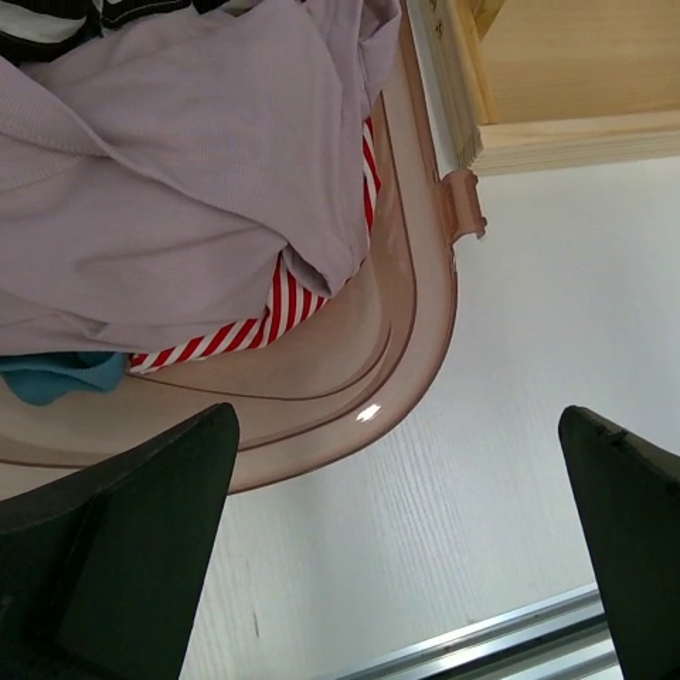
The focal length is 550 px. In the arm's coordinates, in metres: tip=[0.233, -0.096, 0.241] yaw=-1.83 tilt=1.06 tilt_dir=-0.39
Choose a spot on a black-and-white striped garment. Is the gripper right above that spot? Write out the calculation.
Black-and-white striped garment: pixel (26, 29)
Where the gripper would land: (347, 430)
Gap right in the image ≈ -0.165 m
Gap up in the image ≈ 0.194 m
Image right, in the arm's axes = (cos(yaw), sin(yaw)) = (cos(-1.83), sin(-1.83)) = (-0.256, -0.967)
Image up, in the arm's axes = (-sin(yaw), cos(yaw)) = (0.967, -0.256)
Move = gap right * image right + gap up * image up = -0.165 * (-0.256, -0.967) + 0.194 * (0.967, -0.256) = (0.230, 0.110) m
Target = tip + move = (0.233, -0.096) + (0.230, 0.110) = (0.463, 0.014) m
Length of the move = sqrt(0.230^2 + 0.110^2) = 0.255 m
Lined up (within 0.02 m)? 0.255 >= 0.02, so no
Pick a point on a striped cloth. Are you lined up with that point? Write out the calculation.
Striped cloth: pixel (292, 303)
Where the gripper would land: (347, 430)
Gap right in the image ≈ -0.029 m
Gap up in the image ≈ 0.077 m
Image right, in the arm's axes = (cos(yaw), sin(yaw)) = (cos(-1.83), sin(-1.83)) = (-0.256, -0.967)
Image up, in the arm's axes = (-sin(yaw), cos(yaw)) = (0.967, -0.256)
Move = gap right * image right + gap up * image up = -0.029 * (-0.256, -0.967) + 0.077 * (0.967, -0.256) = (0.082, 0.008) m
Target = tip + move = (0.233, -0.096) + (0.082, 0.008) = (0.315, -0.088) m
Length of the move = sqrt(0.082^2 + 0.008^2) = 0.082 m
Lined up (within 0.02 m)? 0.082 >= 0.02, so no
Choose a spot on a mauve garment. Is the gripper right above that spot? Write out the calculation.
Mauve garment: pixel (139, 173)
Where the gripper would land: (347, 430)
Gap right in the image ≈ -0.104 m
Gap up in the image ≈ 0.117 m
Image right, in the arm's axes = (cos(yaw), sin(yaw)) = (cos(-1.83), sin(-1.83)) = (-0.256, -0.967)
Image up, in the arm's axes = (-sin(yaw), cos(yaw)) = (0.967, -0.256)
Move = gap right * image right + gap up * image up = -0.104 * (-0.256, -0.967) + 0.117 * (0.967, -0.256) = (0.140, 0.071) m
Target = tip + move = (0.233, -0.096) + (0.140, 0.071) = (0.373, -0.025) m
Length of the move = sqrt(0.140^2 + 0.071^2) = 0.157 m
Lined up (within 0.02 m)? 0.157 >= 0.02, so no
